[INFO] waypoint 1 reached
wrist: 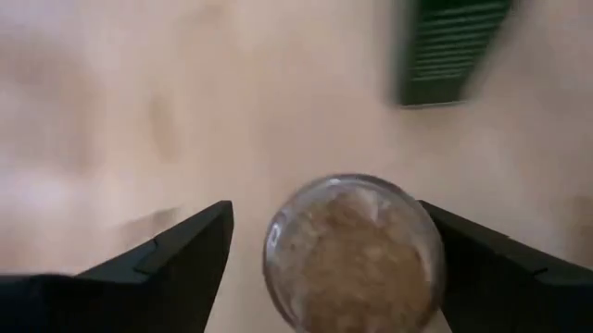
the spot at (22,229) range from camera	161mm
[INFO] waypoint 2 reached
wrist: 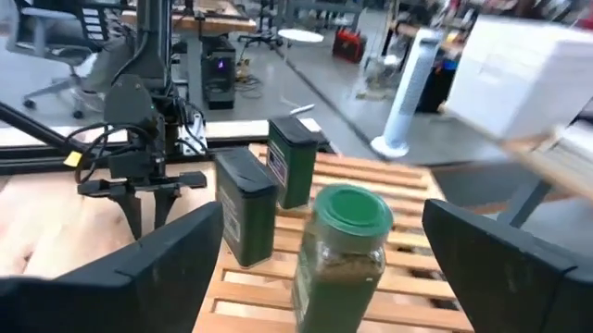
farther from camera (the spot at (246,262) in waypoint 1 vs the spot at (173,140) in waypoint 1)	the spot at (173,140) in waypoint 1
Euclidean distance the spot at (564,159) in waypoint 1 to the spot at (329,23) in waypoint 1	108mm
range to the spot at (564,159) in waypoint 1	103mm
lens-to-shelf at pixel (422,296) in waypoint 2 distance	253mm
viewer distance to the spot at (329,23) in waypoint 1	141mm
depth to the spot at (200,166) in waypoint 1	141mm
